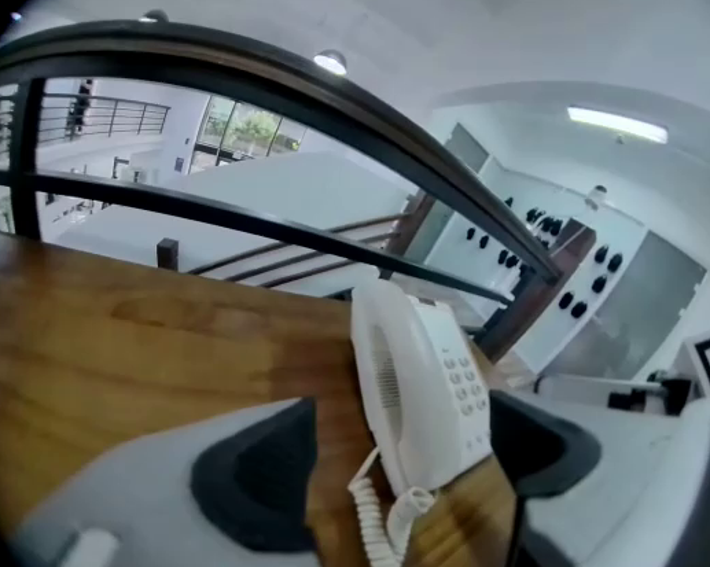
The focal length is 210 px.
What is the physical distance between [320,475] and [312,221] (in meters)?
1.88

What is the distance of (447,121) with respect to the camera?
2.65m

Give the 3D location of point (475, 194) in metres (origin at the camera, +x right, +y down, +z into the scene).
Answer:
(0.285, -0.225, 0.430)

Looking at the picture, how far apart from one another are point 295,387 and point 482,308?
4048 mm

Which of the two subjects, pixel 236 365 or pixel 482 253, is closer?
pixel 236 365

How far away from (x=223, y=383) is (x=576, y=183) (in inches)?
171.36

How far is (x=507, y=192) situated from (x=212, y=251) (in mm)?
4639

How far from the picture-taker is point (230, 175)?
57.64 inches

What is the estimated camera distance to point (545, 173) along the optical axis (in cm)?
243.4

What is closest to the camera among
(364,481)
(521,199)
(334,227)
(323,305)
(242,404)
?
(364,481)

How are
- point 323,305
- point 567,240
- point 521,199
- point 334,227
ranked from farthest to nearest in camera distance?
1. point 521,199
2. point 334,227
3. point 567,240
4. point 323,305

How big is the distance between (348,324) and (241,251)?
1633 mm

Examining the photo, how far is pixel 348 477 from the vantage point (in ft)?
0.51

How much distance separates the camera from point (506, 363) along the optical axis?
2.40 meters

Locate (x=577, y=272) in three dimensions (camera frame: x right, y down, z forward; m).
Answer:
(3.269, -0.227, 2.013)

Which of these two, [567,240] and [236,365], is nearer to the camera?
[236,365]

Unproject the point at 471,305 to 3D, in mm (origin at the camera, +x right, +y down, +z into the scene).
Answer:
(2284, 423, 3636)

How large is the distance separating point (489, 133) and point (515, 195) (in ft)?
4.17

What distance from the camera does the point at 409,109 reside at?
2.87m

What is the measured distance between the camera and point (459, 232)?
12.647 feet

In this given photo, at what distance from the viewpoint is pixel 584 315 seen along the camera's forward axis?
1853 mm

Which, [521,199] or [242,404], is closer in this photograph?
[242,404]

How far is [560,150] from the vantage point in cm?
212.0
